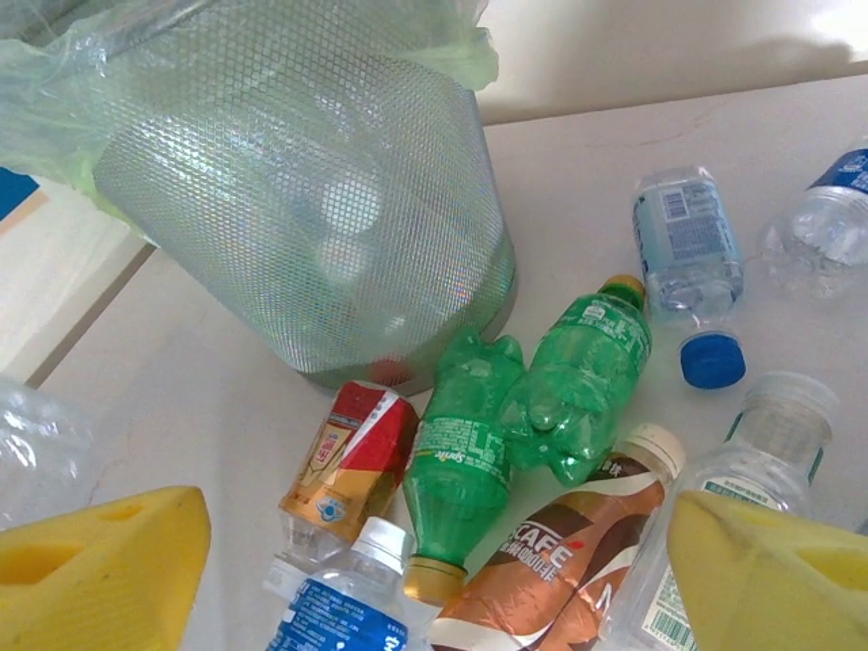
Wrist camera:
How far sideways, vertically and forward or back is the blue-labelled bottle at (339, 604) from the tool tip, in mm? Roughly is fine. Use signs: + is left and down and forward. (47, 164, 99)
How far sideways, vertically and forward or back is the thin liner at (244, 54) from the tool tip, in mm? Roughly is fine. Use signs: + is left and down and forward. (74, -74, 157)
How much reach is still needed along the approach axis to get level with the red-labelled bottle at (346, 461), in mm? Roughly is fine. 174
Measured only along the gripper's pointing direction, how far away from the fingertips is the blue cap at (714, 362), in mm? Roughly is fine. 188
How far do I shift left or right to line up with the blue cap at (714, 362), in mm? Roughly is fine. Positive means left. -155
